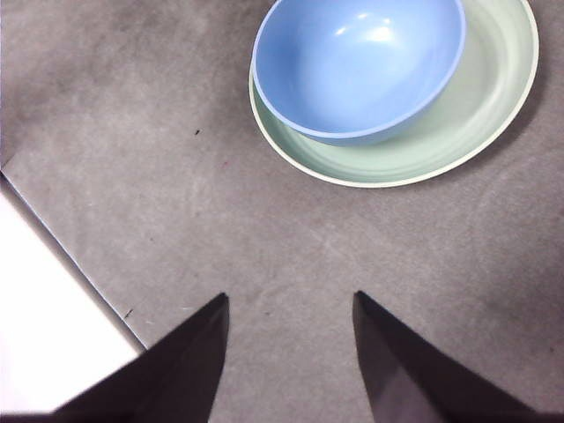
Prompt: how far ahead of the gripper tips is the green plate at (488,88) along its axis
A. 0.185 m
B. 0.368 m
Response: A

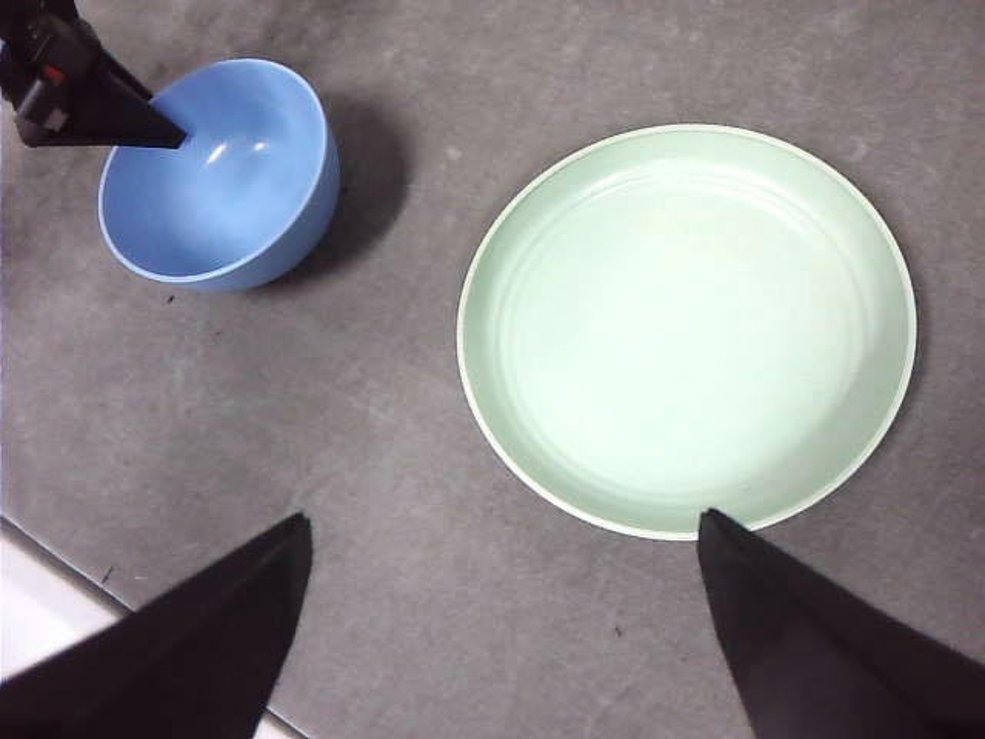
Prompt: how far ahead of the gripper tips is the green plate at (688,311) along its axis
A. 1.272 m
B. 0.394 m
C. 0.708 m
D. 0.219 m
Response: D

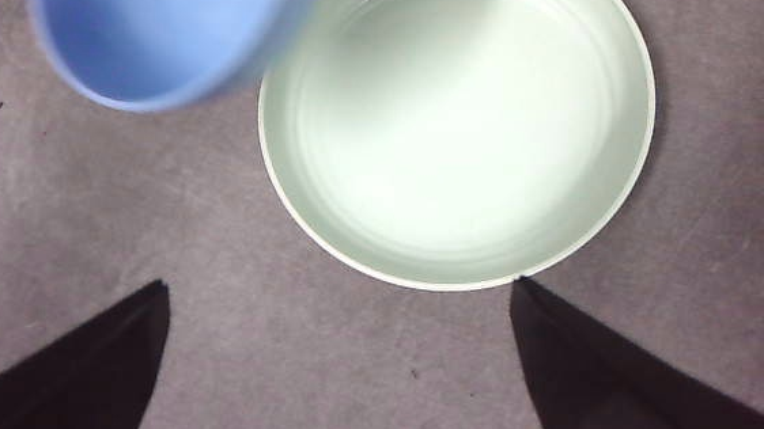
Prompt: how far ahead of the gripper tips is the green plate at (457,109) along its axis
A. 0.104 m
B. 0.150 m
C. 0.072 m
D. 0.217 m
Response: D

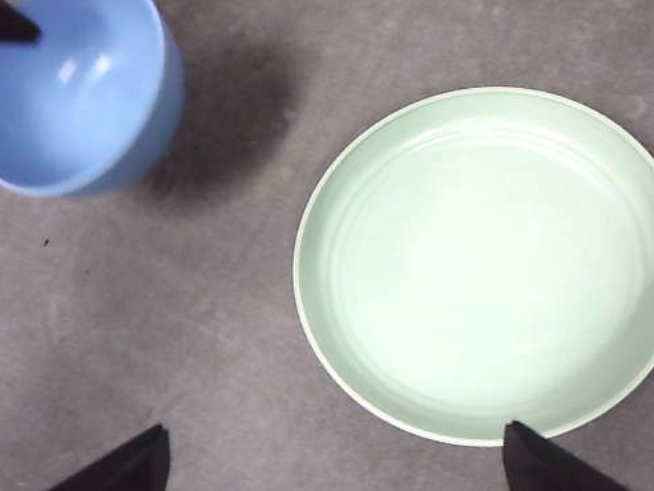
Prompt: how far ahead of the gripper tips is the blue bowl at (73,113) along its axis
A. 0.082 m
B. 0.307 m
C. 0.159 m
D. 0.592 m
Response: B

